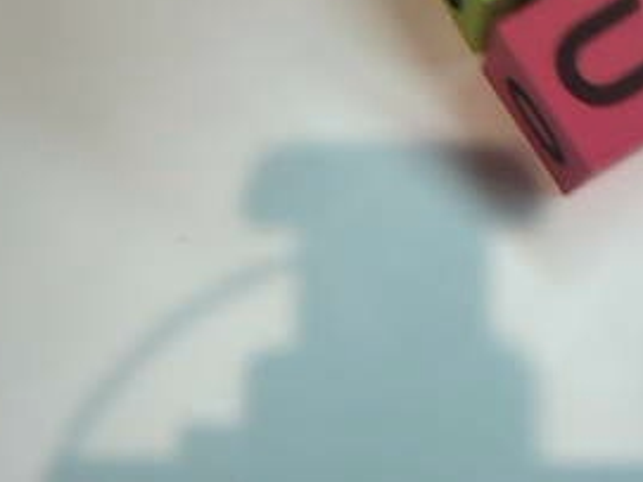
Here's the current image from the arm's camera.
If I'm looking through this camera, how far away is the spot at pixel x=8, y=430?
[A] 34.7 centimetres
[B] 73.7 centimetres
[C] 7.7 centimetres
[D] 16.4 centimetres
Answer: [A]
Find the distance between the spot at pixel x=323, y=430 and the camera.
[A] 51.6 centimetres
[B] 33.7 centimetres
Answer: [B]
Depth reading at the spot at pixel x=283, y=430?
[A] 65.0 centimetres
[B] 33.9 centimetres
[C] 124.7 centimetres
Answer: [B]
Say the depth of the spot at pixel x=326, y=134.
[A] 59.7 centimetres
[B] 35.3 centimetres
[C] 20.9 centimetres
[D] 100.8 centimetres
Answer: [B]
Find the depth of the spot at pixel x=511, y=1.
[A] 20.3 centimetres
[B] 13.2 centimetres
[C] 31.1 centimetres
Answer: [C]
Please report the distance between the lens and the spot at pixel x=174, y=157.
[A] 35.7 centimetres
[B] 16.3 centimetres
[C] 78.3 centimetres
Answer: [A]
How long would a straight line from the spot at pixel x=283, y=430 to the spot at pixel x=323, y=430 be?
Answer: 1.2 centimetres
Give me the depth of the spot at pixel x=409, y=205.
[A] 34.6 centimetres
[B] 16.2 centimetres
Answer: [A]
